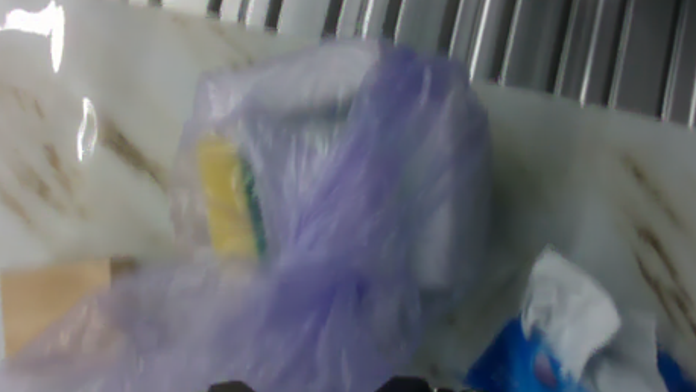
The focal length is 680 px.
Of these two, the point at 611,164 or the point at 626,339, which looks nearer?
the point at 626,339

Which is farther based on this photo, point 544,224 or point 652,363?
point 544,224

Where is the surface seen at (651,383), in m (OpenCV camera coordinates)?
(0.176, 0.109, 0.407)

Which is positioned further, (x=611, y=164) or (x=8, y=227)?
(x=611, y=164)

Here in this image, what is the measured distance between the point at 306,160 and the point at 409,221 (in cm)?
5.9

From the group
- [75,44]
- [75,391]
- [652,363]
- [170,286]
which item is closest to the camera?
[170,286]

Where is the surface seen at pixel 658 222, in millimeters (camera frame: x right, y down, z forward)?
(210, 18, 472)

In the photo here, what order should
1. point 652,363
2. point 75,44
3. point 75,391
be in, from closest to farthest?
1. point 75,391
2. point 652,363
3. point 75,44

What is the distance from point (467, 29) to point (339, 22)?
0.09m

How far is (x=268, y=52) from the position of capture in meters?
0.46

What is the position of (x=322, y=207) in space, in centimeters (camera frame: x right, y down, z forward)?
(-1.2, 0.5, 32.7)

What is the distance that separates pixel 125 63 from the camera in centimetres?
45.4

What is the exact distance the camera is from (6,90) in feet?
1.46

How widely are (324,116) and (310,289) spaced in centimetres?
9.1

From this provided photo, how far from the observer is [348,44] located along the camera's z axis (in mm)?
373

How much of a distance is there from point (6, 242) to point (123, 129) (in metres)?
0.10

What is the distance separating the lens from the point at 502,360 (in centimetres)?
40.9

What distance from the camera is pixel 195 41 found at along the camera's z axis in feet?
1.51

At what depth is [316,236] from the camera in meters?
0.32

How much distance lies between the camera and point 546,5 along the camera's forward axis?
48.4cm

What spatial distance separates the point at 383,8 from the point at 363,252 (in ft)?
0.72

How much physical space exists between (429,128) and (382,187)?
0.04 metres

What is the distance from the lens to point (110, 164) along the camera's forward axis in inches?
17.54
